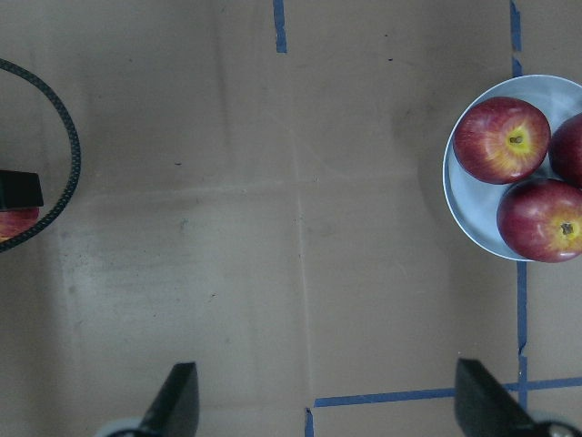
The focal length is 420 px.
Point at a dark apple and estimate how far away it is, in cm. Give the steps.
Pixel: (566, 138)
Edge pixels: (565, 121), (565, 180)
Span in pixels = 180 − 121 = 59 px
Actual span ≈ 5.5 cm
Depth = focal length × actual span ÷ span in pixels = 420 × 5.5 ÷ 59 = 39.2 cm
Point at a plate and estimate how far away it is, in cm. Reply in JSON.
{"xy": [474, 199], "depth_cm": 42.1}
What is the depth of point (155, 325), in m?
0.445
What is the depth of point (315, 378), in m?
0.452
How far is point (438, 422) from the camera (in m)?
0.459
